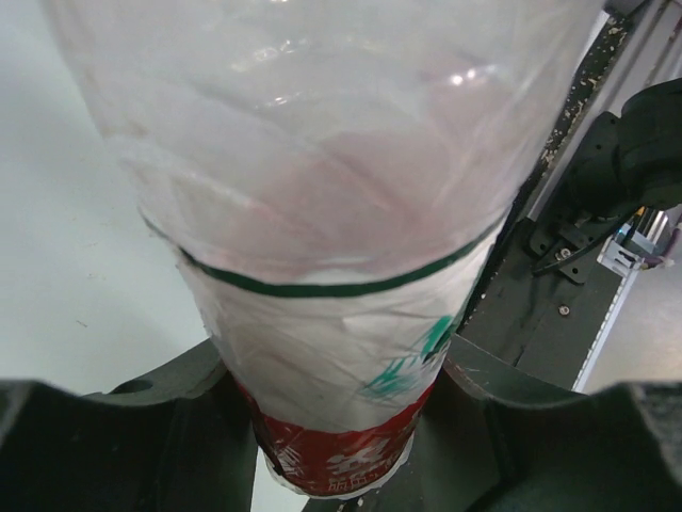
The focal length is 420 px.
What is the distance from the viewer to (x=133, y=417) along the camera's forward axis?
4.8 cm

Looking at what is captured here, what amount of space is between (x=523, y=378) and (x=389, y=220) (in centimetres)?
5.4

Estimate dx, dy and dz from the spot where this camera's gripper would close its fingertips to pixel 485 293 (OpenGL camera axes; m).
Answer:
(0.137, -0.015, -0.249)

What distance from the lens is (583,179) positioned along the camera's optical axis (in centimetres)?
41.5

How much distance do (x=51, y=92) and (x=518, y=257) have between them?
0.468 meters

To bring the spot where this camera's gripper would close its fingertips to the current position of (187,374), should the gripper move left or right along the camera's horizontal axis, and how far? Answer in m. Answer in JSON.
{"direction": "left", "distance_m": 0.030}

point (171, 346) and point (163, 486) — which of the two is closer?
point (163, 486)

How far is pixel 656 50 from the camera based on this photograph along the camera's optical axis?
1.652 feet

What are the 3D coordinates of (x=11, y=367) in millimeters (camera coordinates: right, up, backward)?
(-265, -86, -328)

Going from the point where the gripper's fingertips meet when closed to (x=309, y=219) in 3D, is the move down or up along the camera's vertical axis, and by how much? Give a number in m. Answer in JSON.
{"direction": "up", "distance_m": 0.022}

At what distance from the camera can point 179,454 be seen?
0.061 m

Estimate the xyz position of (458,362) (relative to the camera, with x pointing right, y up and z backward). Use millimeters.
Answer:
(25, -23, -92)

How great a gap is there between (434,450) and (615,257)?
0.421 m

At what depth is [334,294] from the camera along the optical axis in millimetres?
44

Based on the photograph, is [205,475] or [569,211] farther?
[569,211]

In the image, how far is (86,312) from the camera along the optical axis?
34.5 cm

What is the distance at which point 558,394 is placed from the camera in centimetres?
6.9

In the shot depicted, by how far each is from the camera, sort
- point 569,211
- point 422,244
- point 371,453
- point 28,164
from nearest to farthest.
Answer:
point 422,244
point 371,453
point 28,164
point 569,211

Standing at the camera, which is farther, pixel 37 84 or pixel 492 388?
pixel 37 84

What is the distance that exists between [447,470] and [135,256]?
1.133 feet

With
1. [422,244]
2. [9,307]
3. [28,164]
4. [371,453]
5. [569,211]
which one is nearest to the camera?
[422,244]

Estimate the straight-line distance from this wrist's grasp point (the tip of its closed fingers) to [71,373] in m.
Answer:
0.296

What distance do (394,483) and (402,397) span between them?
340 mm

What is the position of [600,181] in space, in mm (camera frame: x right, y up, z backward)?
(245, 74, -396)

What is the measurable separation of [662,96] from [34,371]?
0.543m

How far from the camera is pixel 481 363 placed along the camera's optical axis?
0.089 meters

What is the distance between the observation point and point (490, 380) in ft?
0.258
